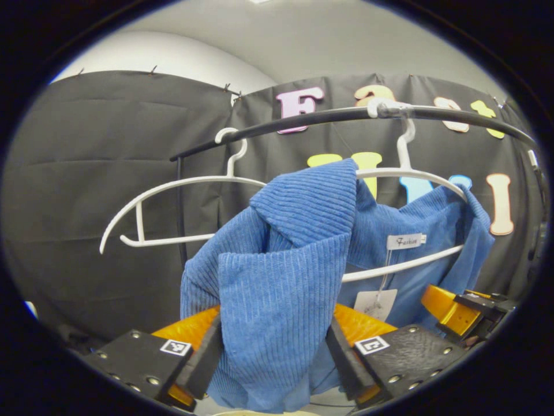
### distance camera the point at (243, 313)
A: 126 millimeters
B: 53 millimeters
C: 82 millimeters
D: 35 millimeters
C

### Depth reading at the point at (362, 325)?
A: 76 millimeters
B: 45 millimeters
C: 26 millimeters
A

### Give the depth of the point at (240, 318) relative to the camera.
A: 81 millimeters
B: 174 millimeters
A

### Depth to the point at (280, 208), please.
A: 37 millimeters
B: 109 millimeters
C: 63 millimeters
D: 21 millimeters
B

### Could you estimate how far the point at (276, 334) is from the camera?
A: 38 millimeters
B: 303 millimeters
C: 151 millimeters
D: 75 millimeters
D

